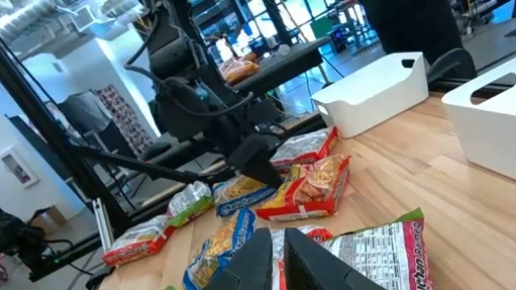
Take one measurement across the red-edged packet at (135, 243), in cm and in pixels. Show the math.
Actual span ≈ 14.2 cm
Endpoints: (103, 258), (173, 227)
Span in pixels = √((173 − 103)² + (258 − 227)²) = 77 px
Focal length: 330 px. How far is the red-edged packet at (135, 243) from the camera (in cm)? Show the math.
Distance = focal length × actual span ÷ span in pixels = 330 × 14.2 ÷ 77 = 60.9 cm
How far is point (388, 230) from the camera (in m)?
0.30
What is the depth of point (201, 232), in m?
0.58
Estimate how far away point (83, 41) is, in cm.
431.6
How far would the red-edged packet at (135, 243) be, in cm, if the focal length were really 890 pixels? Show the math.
Distance = focal length × actual span ÷ span in pixels = 890 × 14.2 ÷ 77 = 164.1 cm
